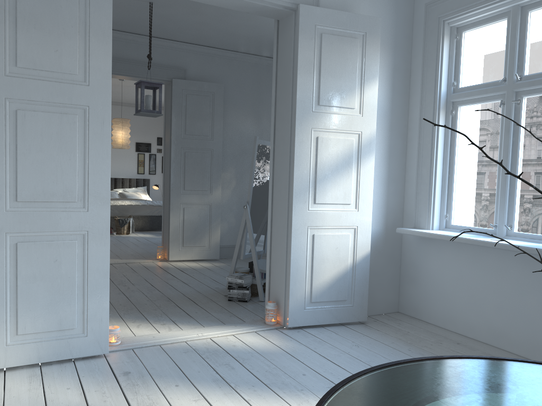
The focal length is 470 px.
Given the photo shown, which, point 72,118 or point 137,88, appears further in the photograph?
point 137,88

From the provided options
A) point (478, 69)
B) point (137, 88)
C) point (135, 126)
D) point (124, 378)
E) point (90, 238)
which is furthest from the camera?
point (135, 126)

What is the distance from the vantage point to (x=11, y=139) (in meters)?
2.51

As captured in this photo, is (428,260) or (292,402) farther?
(428,260)

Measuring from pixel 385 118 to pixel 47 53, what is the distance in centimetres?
251

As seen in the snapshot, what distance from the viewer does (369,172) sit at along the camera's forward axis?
11.8ft

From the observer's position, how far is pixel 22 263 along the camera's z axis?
2.58m

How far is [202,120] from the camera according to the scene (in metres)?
6.10

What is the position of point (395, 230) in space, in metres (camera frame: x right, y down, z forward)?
(1.05, 0.16, 3.98)

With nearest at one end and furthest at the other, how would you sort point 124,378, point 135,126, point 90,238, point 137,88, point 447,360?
1. point 447,360
2. point 124,378
3. point 90,238
4. point 137,88
5. point 135,126

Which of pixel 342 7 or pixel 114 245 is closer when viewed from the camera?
pixel 342 7

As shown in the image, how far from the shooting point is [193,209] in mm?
6151

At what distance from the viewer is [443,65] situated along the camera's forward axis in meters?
3.59

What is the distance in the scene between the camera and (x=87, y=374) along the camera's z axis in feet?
8.47

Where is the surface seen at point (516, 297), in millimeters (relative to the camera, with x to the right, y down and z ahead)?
(1628, 572, 3108)

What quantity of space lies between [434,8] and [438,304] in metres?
2.30

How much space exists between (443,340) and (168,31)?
4.48m

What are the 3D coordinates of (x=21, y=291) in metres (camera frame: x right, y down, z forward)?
(-1.37, 0.44, 2.58)

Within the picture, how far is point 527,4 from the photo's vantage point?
3.09 m

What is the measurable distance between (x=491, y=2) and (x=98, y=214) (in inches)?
116

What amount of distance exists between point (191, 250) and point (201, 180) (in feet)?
3.07

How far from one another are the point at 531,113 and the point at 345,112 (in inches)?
48.6

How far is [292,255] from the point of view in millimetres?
3426
